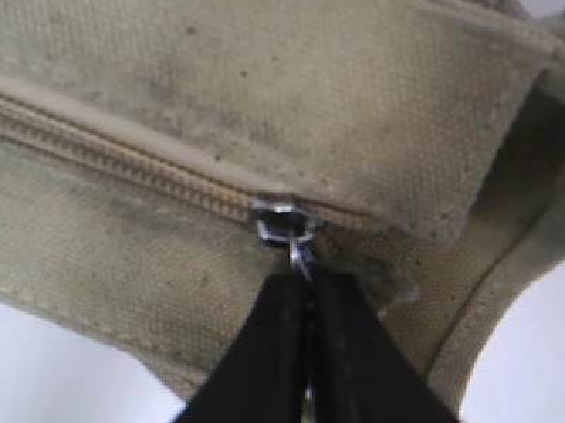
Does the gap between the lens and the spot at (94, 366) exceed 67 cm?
No.

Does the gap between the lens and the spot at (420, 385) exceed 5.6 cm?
Yes.

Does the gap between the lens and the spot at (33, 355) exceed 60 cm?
No.

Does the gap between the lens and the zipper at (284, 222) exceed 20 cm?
No.

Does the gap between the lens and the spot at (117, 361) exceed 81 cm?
No.

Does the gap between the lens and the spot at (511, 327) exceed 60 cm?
No.

